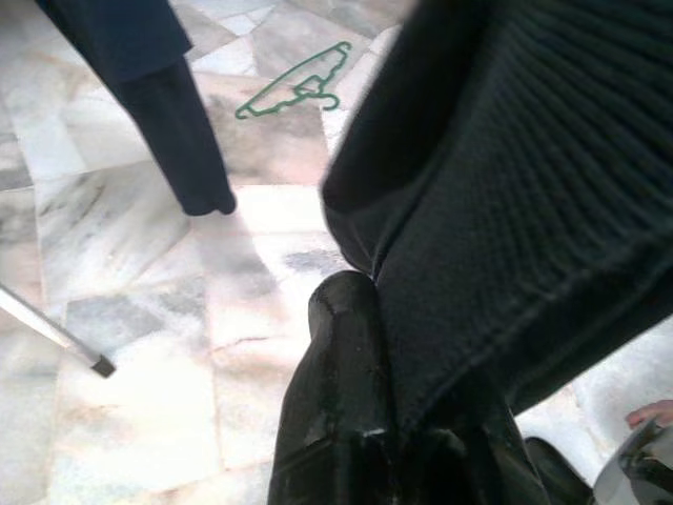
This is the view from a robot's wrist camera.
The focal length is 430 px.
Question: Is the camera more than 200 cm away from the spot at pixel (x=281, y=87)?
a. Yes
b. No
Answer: b. No

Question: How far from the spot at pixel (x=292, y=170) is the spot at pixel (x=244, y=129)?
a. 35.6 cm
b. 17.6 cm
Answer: b. 17.6 cm

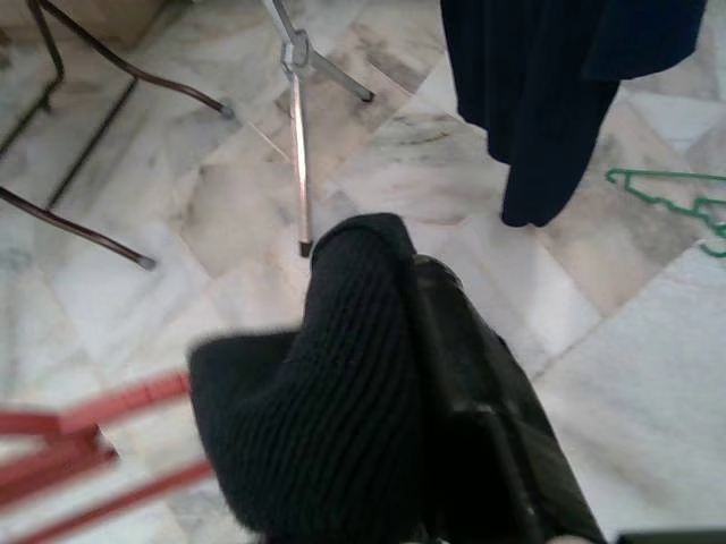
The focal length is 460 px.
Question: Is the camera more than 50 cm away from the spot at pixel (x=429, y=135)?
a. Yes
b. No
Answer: a. Yes

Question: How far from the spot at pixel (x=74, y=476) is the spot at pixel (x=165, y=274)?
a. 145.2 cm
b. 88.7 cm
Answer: b. 88.7 cm

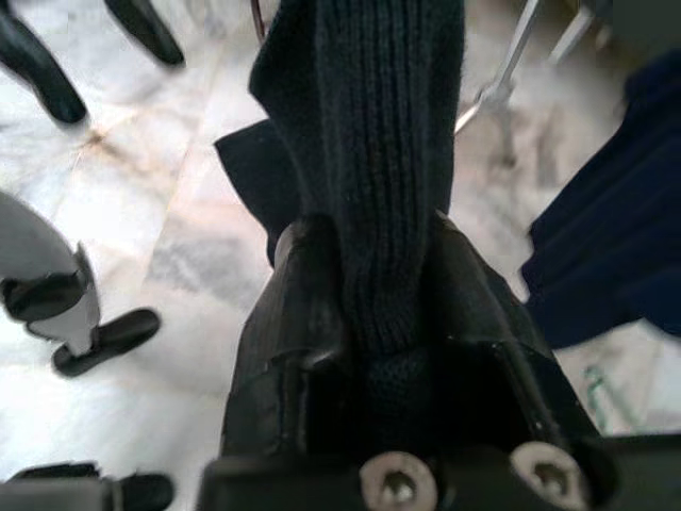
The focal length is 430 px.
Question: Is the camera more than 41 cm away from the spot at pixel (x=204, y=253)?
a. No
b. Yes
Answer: b. Yes

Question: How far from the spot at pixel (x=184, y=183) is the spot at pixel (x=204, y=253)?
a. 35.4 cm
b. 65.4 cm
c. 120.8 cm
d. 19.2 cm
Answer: d. 19.2 cm

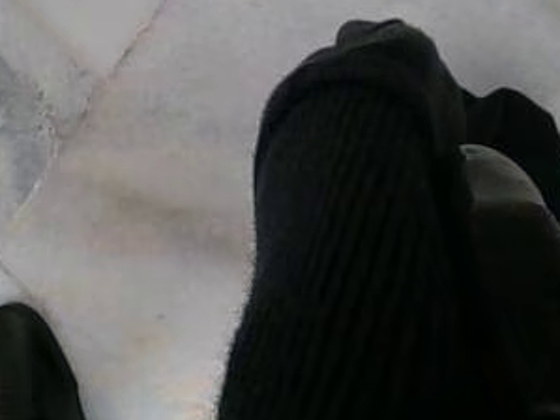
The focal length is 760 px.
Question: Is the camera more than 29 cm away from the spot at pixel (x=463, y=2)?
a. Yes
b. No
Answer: a. Yes

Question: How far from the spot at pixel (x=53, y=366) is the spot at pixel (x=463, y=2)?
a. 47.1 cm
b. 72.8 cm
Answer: a. 47.1 cm

